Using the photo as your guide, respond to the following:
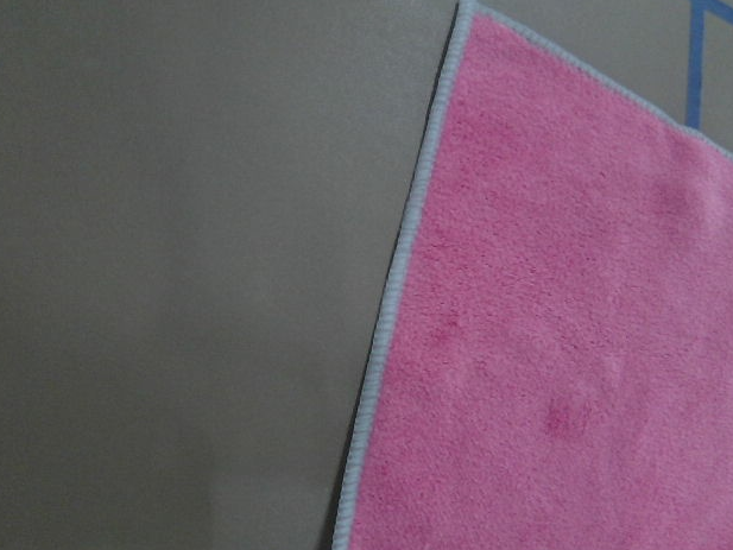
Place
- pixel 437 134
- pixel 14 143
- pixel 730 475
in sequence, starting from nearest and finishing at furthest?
1. pixel 14 143
2. pixel 437 134
3. pixel 730 475

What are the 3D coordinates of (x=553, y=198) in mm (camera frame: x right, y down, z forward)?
(79, -32, 235)

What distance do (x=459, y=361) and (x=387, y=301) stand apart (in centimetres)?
3.7

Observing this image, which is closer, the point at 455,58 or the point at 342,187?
the point at 342,187

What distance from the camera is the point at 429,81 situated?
221mm

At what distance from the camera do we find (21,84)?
166 mm

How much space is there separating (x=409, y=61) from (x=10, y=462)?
193mm

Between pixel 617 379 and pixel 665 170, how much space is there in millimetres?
103

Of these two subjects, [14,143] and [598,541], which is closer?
[14,143]

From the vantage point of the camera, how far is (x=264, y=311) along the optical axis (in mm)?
188

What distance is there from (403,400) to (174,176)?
4.37 inches

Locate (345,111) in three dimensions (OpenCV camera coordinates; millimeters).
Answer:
(-8, -61, 206)

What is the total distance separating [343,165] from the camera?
0.204m

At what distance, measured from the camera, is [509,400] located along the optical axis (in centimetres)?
21.8

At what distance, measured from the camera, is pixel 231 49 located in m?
0.191

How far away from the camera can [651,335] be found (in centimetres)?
24.9

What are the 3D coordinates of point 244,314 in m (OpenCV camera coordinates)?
(-0.041, 0.013, 0.185)

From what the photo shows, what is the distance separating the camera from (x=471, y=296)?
21.6 cm

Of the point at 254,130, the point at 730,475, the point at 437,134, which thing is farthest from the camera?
the point at 730,475

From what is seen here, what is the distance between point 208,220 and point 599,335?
0.168 metres

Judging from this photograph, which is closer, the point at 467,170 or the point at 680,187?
the point at 467,170

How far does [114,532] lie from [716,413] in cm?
25.9

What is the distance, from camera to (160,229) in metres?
0.177
